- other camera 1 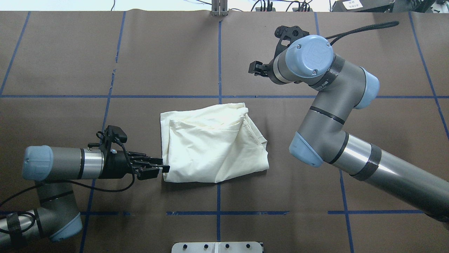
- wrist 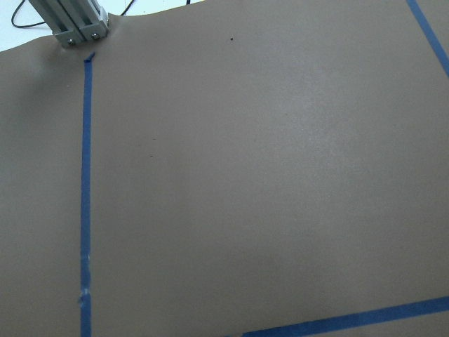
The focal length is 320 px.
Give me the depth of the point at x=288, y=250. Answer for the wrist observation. Close to 0.29 m.
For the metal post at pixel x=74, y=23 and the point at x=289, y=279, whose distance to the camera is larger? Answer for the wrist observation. The metal post at pixel x=74, y=23 is deeper.
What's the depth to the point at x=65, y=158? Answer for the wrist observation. Depth: 0.36 m.
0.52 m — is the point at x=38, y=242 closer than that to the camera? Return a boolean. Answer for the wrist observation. True
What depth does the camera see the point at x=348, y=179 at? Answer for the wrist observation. It's about 0.31 m away.
